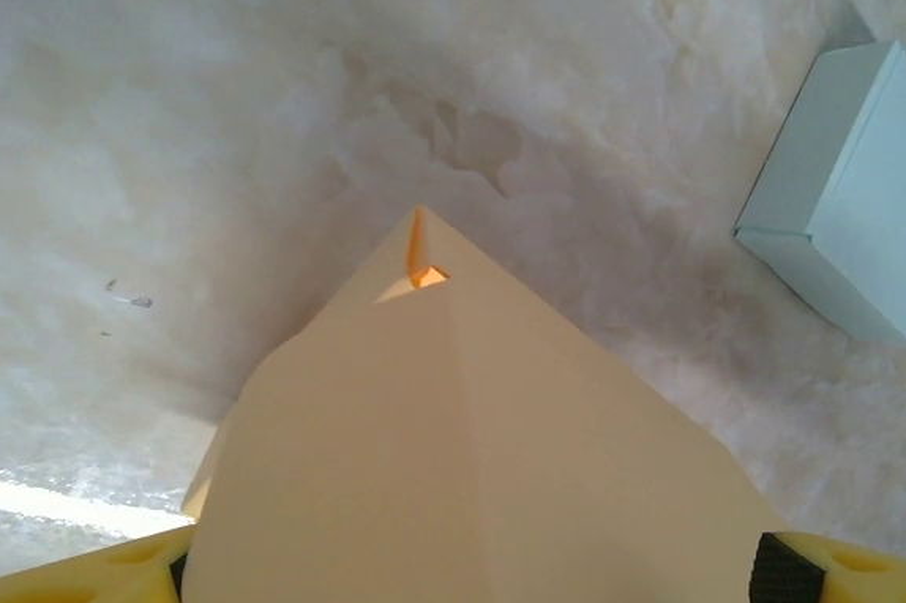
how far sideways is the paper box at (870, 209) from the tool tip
18.3cm to the right.
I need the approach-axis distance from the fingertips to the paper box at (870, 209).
Roughly 23.1cm.
